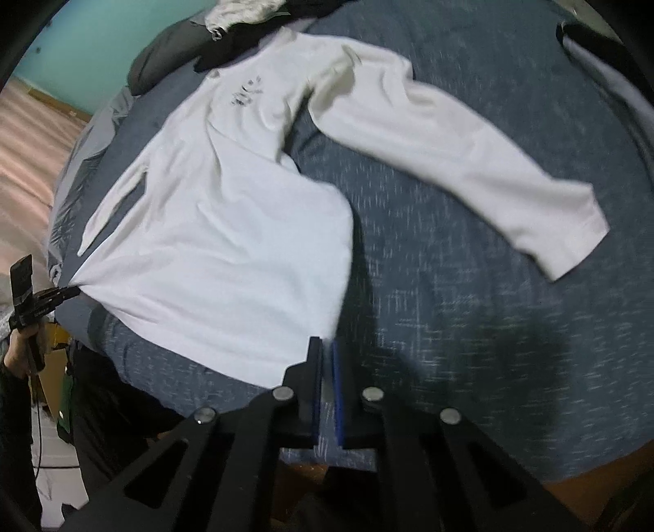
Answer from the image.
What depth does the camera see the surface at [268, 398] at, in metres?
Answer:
0.079
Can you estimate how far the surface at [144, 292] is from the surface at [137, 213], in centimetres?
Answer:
17.3
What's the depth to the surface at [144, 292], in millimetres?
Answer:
285
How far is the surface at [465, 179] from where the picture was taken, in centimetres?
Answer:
15.1
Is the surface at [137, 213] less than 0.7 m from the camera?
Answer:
yes
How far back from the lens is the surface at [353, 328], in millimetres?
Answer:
173
